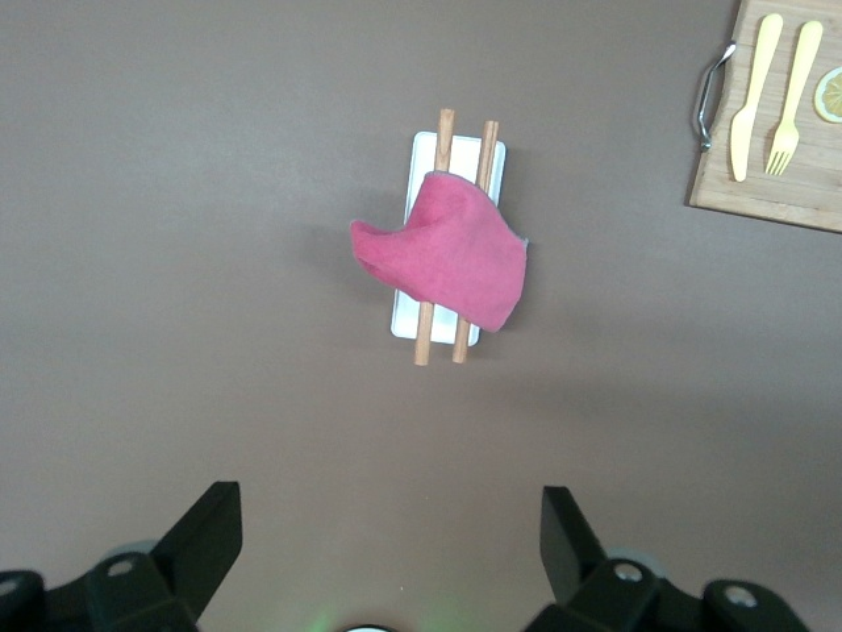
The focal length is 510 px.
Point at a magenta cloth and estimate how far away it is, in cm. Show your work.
Location: (454, 257)
Edge pixels: (414, 299), (476, 185)
Size in pixels = √((476 − 414)² + (299 − 185)²) = 130 px
Real size ≈ 12.1 cm
Distance from the camera = focal length × real size ÷ size in pixels = 510 × 12.1 ÷ 130 = 47.5 cm
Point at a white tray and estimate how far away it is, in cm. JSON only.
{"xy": [466, 148], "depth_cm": 58.8}
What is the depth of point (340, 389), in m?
0.647
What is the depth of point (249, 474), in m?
0.669
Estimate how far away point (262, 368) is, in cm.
64.4
